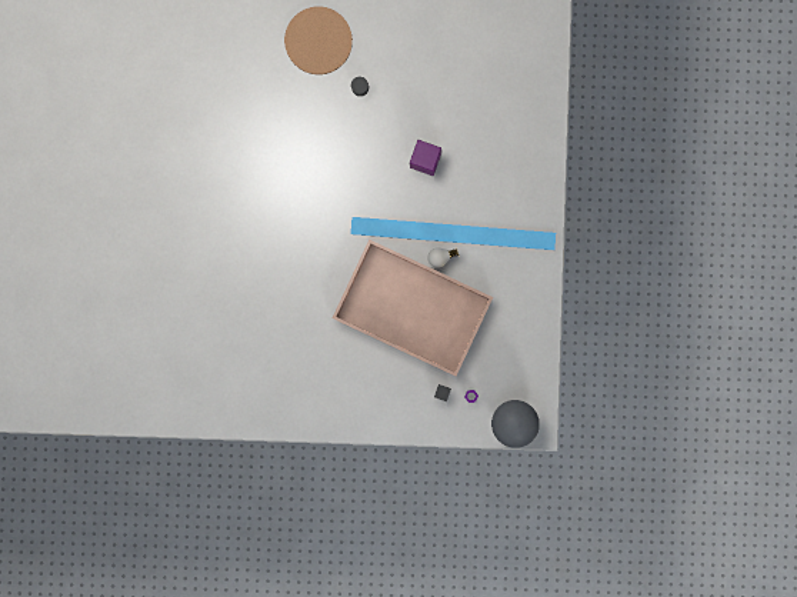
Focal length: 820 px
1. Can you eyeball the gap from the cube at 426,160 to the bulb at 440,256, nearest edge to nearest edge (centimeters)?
10
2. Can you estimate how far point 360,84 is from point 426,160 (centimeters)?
14
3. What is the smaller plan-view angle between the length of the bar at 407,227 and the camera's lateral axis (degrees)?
5
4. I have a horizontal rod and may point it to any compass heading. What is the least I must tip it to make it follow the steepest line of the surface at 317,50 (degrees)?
0
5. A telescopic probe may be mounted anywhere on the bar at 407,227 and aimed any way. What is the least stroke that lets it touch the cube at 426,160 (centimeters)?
6
